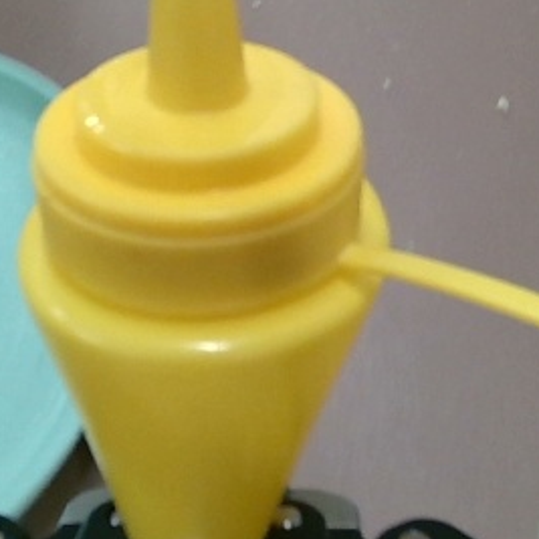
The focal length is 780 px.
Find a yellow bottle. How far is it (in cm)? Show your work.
Pixel: (206, 198)
Opposite edges: (35, 177), (366, 311)
Size in pixels = sqrt((366 - 35)**2 + (311 - 177)**2) = 357 px
Physical size ~ 3.9 cm
Depth = focal length * physical size / size in pixels = 780 * 3.9 / 357 = 8.5 cm
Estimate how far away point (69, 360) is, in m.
0.087
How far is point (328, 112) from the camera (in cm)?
8.8
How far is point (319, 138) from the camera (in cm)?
8.5
